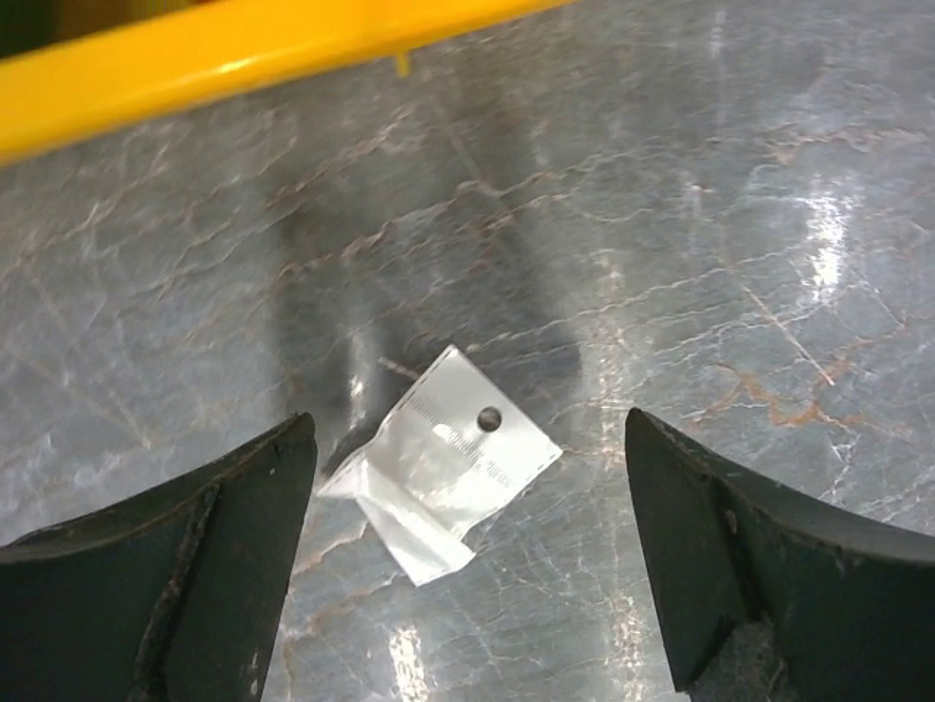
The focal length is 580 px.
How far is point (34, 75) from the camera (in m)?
0.125
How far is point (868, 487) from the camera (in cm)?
19.4
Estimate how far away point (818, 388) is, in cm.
18.3
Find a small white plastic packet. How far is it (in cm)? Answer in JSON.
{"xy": [456, 449], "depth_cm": 17.4}
